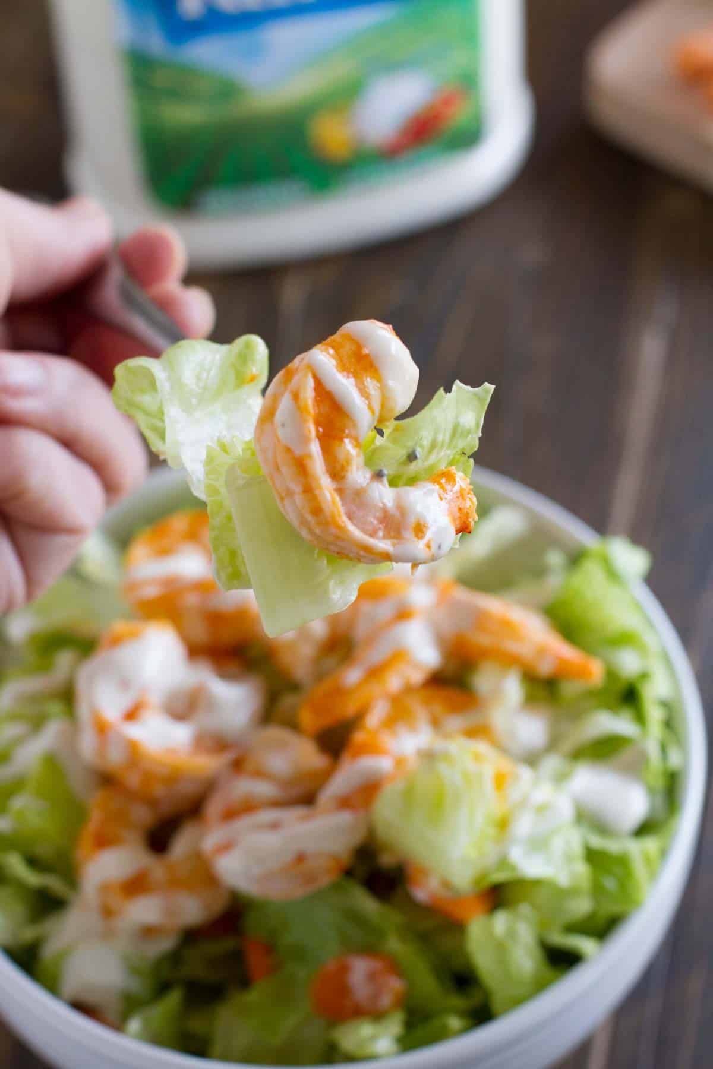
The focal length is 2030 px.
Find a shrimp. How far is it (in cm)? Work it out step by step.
Location: (434, 644)
Opposite edges: (308, 693), (552, 626)
Span in the image = √((552 − 308)² + (693 − 626)²) = 253 px
Actual span ≈ 5.5 cm
Depth = focal length × actual span ÷ span in the image = 2030 × 5.5 ÷ 253 = 44.1 cm
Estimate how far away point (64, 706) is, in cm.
46.1
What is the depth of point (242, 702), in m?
0.444
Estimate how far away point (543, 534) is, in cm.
47.8
